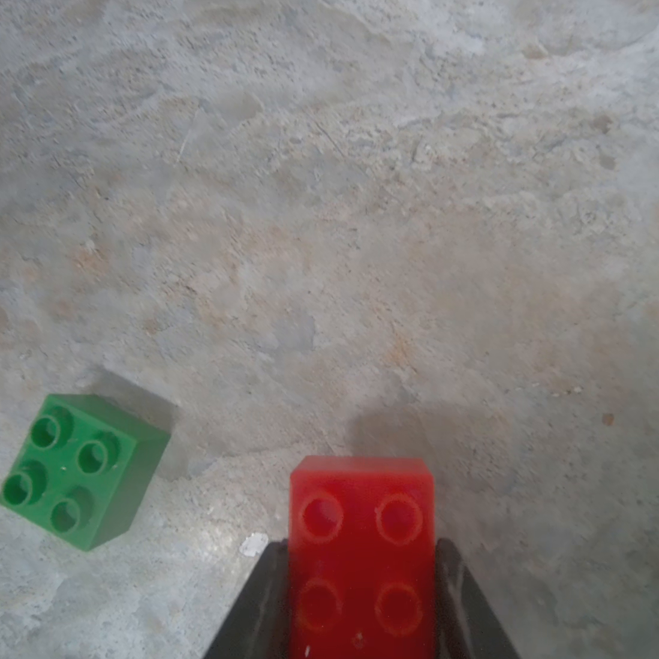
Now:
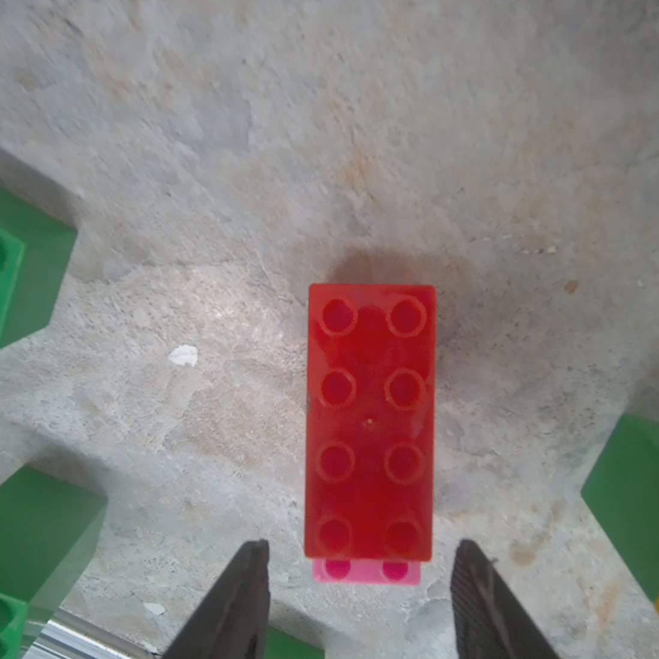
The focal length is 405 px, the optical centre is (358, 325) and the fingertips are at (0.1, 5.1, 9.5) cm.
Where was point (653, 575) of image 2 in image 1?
out of view
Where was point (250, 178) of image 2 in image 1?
[315, 370]
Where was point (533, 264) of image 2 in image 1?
[566, 404]
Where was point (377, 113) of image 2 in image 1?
[409, 309]
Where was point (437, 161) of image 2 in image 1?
[462, 335]
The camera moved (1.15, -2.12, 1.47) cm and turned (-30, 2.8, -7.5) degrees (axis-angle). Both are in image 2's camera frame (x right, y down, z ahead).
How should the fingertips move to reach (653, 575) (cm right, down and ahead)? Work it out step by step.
In image 1: out of view, so can't triangulate
Depth by eye ≈ 10.9 cm
Right of the camera ≈ 8.0 cm
Down from the camera ≈ 6.3 cm
From the fingertips = (right, down, depth) - fingertips = (8.0, 6.3, 10.9) - (0.1, 5.1, 9.5) = (7.9, 1.2, 1.4) cm
Would closing now pinch that exact spot? no
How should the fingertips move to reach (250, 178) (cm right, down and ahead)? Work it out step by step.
In image 1: (315, 370)
Lens distortion: small
Without the rotation = (315, 370) rotated by (30, -2.8, 7.5) degrees = (299, 139)
Disparity in x = 299 - 250 = 49 px
Pixels from centre = 299 - 358 = -59 px
Depth = (focal length · move right - pixels from centre · move ahead) / disparity = (405 · 1.15 - (-59) · 1.47) / 49 = (465.75 - (-86.73)) / 49 = 552.48 / 49 = 11.3 cm
Right of the camera ≈ -3.0 cm
Down from the camera ≈ -3.8 cm
From the fingertips = (right, down, depth) - fingertips = (-3.0, -3.8, 11.3) - (0.1, 5.1, 9.5) = (-3.1, -8.9, 1.8) cm
Would closing now pinch that exact spot? no
